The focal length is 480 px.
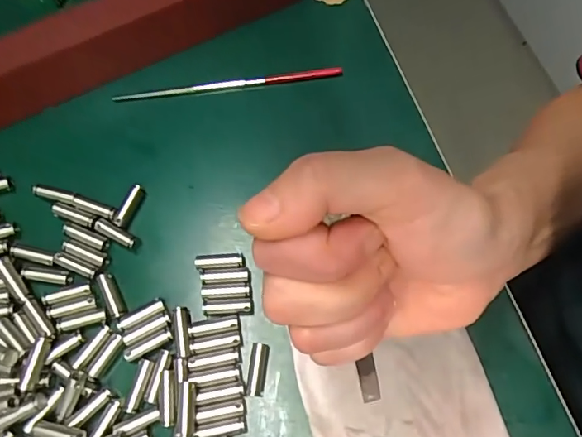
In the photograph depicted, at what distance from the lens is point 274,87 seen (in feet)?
0.968

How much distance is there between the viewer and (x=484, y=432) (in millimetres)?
217

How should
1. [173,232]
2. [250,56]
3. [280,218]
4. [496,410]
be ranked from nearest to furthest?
[280,218] < [496,410] < [173,232] < [250,56]

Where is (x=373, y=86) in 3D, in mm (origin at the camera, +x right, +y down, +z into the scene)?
(50, -80, 294)

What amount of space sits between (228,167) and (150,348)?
106 mm

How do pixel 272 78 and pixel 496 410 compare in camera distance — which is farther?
pixel 272 78

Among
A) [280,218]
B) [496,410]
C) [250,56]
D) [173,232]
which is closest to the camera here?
[280,218]

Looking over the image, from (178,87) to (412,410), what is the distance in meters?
0.220

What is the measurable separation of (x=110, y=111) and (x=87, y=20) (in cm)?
5.0

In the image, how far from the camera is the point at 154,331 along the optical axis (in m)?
0.243

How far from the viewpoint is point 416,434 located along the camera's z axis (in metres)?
0.222

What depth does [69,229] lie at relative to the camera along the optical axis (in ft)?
0.868

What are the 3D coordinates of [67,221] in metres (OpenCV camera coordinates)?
(-0.122, 0.002, 0.267)

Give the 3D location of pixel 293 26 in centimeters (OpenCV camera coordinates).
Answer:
(0.1, -12.0, 30.3)

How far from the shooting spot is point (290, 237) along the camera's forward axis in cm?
14.2

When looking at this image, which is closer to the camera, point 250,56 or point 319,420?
point 319,420

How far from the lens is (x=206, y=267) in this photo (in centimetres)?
25.3

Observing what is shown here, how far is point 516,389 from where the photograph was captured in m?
0.227

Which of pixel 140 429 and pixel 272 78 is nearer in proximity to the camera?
pixel 140 429

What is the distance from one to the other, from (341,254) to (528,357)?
142 millimetres

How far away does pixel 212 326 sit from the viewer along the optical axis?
0.797 ft

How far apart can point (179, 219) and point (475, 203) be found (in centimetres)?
16.7

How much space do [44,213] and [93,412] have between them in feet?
0.365
